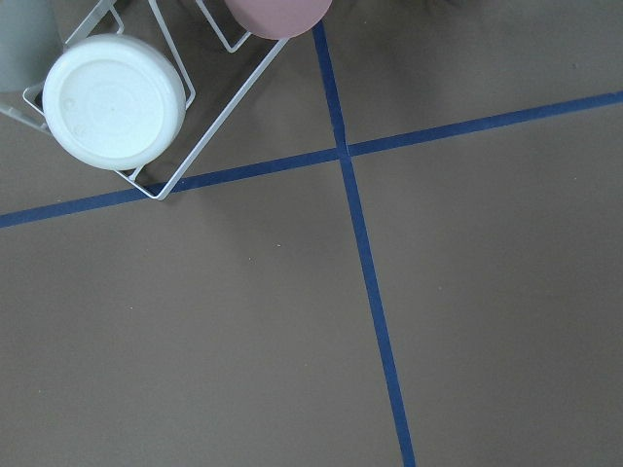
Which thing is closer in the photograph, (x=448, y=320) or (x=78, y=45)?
(x=78, y=45)

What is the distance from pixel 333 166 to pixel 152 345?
0.672ft

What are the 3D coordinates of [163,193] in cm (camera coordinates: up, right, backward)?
(3.4, -11.7, -35.7)

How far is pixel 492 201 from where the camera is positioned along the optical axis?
1.227 ft

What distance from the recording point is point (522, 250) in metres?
0.375

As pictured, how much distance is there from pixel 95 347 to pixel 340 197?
230mm

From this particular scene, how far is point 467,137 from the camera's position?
37.3 cm

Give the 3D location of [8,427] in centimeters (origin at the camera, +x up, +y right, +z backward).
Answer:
(-15.2, -24.2, -35.8)

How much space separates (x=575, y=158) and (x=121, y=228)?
0.377 m

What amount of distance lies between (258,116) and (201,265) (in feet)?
0.422

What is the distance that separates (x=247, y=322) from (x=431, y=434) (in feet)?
0.581

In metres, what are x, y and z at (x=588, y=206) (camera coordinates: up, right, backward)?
(0.025, 0.231, -0.377)

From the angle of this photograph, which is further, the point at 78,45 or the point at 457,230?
the point at 457,230

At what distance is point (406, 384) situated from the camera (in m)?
0.371

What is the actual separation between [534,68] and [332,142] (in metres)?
0.180

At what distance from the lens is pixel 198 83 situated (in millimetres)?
363

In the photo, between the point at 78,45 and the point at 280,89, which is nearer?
the point at 78,45

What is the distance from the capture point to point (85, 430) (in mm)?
360

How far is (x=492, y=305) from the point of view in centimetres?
37.4

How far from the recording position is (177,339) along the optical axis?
363 millimetres

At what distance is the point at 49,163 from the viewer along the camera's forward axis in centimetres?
35.9
